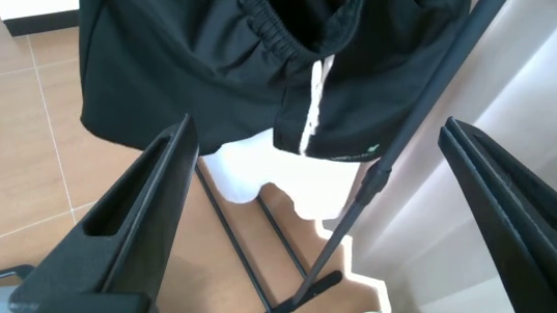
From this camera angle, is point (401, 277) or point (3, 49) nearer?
point (401, 277)

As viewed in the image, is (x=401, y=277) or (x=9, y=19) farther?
(x=9, y=19)

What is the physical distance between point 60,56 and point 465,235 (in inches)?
69.67

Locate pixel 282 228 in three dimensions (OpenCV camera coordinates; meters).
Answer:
(0.016, 0.265, 1.238)

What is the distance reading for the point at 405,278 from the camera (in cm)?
94.5

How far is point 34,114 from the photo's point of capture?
1.351 m

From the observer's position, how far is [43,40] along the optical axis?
160.2 centimetres

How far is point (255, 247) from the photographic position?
118.5 centimetres

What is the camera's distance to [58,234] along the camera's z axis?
1114 mm

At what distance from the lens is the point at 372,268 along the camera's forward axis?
3.479ft

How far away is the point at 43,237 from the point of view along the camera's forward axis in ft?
3.591

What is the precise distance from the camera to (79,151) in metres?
1.289

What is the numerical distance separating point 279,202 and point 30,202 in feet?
2.788

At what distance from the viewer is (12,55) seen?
1518mm

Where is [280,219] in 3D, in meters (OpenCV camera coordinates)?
(0.009, 0.234, 1.260)

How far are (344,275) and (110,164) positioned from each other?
951 mm

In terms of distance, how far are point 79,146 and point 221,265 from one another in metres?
0.717

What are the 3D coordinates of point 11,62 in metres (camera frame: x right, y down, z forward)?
(-1.170, -0.413, 1.488)

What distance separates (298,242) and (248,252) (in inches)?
7.20

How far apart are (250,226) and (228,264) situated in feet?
0.509
